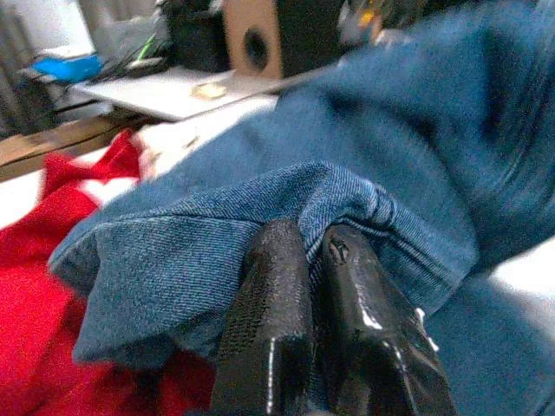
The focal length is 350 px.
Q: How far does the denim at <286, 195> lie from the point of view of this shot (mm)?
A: The denim at <286, 195> sits about 98 mm away.
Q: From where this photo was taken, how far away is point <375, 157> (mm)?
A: Around 119 mm.
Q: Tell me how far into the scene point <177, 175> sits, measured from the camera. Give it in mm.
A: About 128 mm from the camera.
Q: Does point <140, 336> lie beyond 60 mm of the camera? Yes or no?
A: yes
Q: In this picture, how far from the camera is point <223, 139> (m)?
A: 0.138 m or so.
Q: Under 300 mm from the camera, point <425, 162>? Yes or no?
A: yes
